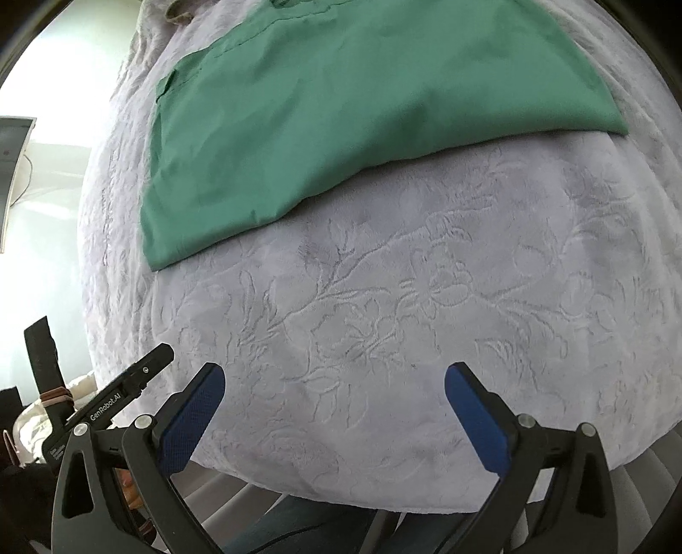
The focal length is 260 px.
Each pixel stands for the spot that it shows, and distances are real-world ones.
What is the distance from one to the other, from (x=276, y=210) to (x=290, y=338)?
9.7 cm

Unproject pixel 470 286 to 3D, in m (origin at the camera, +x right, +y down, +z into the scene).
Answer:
(0.085, -0.003, 0.150)

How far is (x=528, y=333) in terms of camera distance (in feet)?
0.432

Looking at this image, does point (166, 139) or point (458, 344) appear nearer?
point (458, 344)

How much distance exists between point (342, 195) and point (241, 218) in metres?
0.085

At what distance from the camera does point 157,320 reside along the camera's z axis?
0.259 m

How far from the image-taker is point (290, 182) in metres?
0.179

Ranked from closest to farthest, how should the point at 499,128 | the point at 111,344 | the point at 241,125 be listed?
the point at 499,128, the point at 241,125, the point at 111,344

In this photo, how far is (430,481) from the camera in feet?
0.494

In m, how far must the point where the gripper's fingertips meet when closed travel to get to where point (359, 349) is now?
0.048

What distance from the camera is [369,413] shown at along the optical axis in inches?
6.78

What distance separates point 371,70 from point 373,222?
0.371ft

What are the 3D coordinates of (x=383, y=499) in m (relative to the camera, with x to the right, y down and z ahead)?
(0.039, 0.170, 0.163)

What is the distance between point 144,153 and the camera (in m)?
0.276

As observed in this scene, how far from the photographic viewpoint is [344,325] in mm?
179

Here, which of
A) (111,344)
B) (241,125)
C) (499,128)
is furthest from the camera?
(111,344)

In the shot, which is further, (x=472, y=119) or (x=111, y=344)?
(x=111, y=344)

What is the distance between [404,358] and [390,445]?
69mm

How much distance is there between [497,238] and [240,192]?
20.0 centimetres

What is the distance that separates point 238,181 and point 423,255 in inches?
6.36

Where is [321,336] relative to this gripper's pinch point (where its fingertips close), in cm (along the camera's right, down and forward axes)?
(-1.1, -0.4, 5.6)

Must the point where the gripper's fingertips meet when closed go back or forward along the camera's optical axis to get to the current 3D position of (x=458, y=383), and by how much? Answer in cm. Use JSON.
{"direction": "back", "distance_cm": 3.5}

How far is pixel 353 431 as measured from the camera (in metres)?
0.177

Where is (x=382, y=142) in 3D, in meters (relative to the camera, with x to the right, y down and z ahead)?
(0.031, -0.097, 0.151)

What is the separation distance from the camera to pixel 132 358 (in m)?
0.302

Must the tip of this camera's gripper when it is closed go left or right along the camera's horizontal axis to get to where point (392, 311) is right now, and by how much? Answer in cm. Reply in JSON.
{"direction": "right", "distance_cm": 3.6}

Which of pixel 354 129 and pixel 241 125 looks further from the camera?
pixel 241 125
